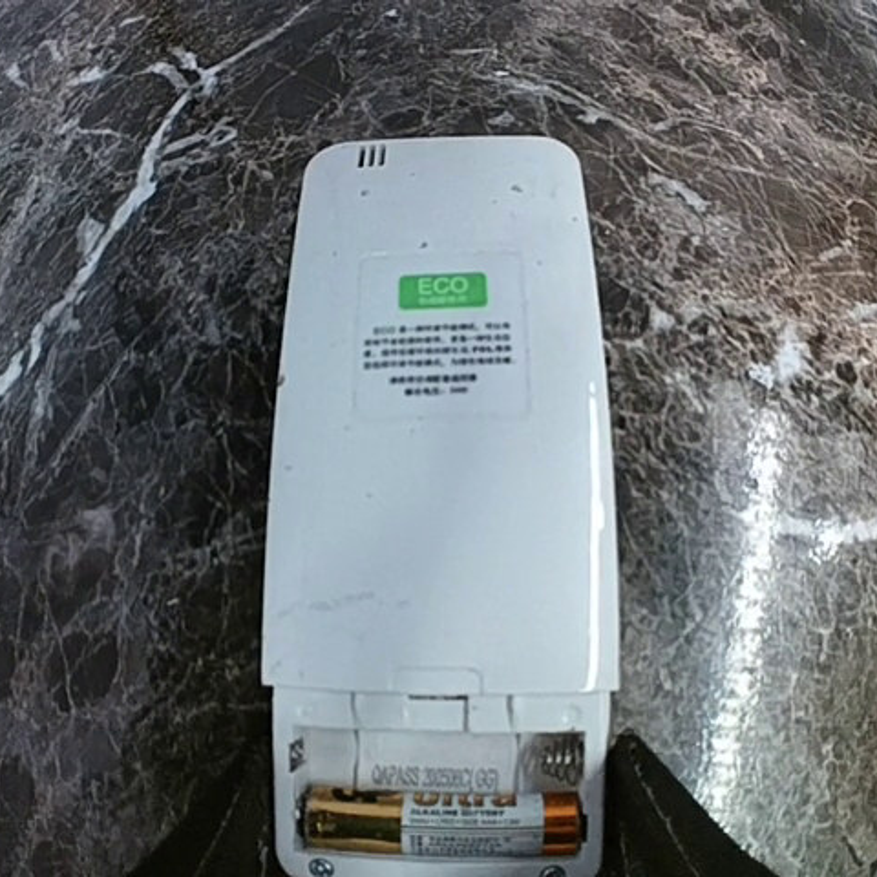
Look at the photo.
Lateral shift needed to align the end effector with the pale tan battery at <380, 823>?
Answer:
0.4 inches to the left
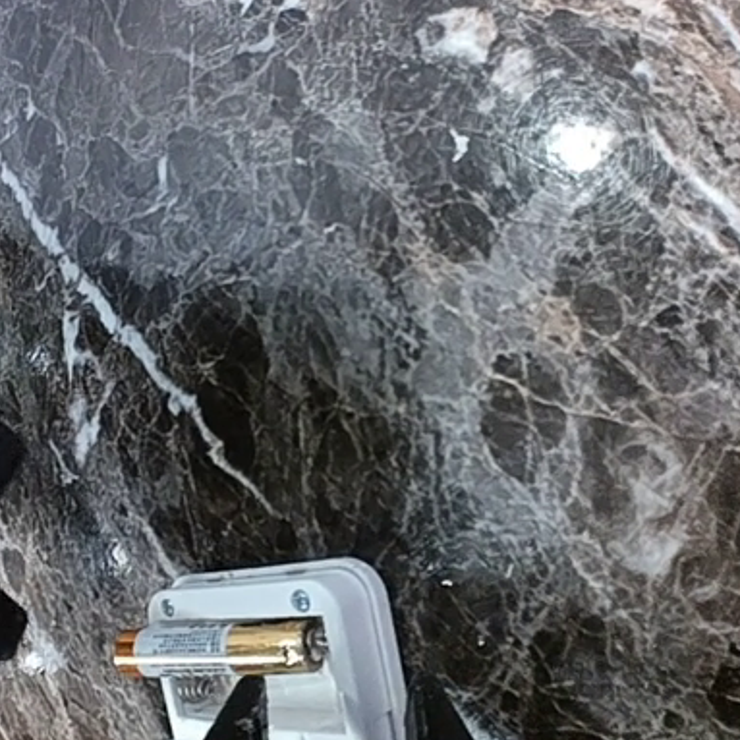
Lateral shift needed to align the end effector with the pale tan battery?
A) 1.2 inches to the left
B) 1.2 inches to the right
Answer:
A
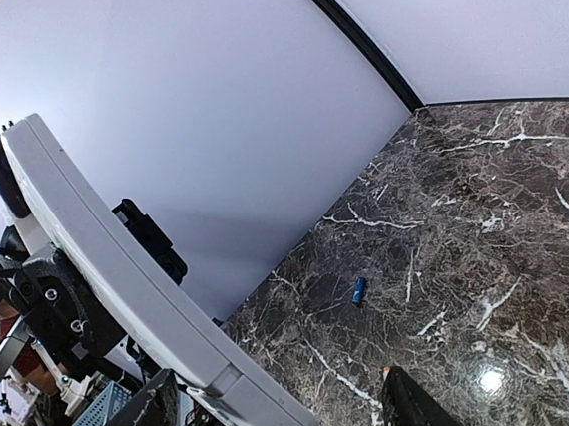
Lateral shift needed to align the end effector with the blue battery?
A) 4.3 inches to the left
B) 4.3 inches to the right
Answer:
B
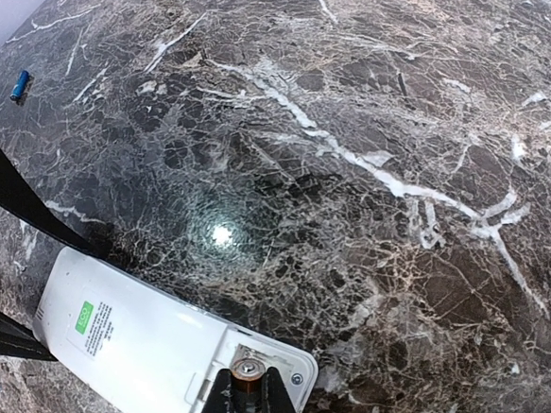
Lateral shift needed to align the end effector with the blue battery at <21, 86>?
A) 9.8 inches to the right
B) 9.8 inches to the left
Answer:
B
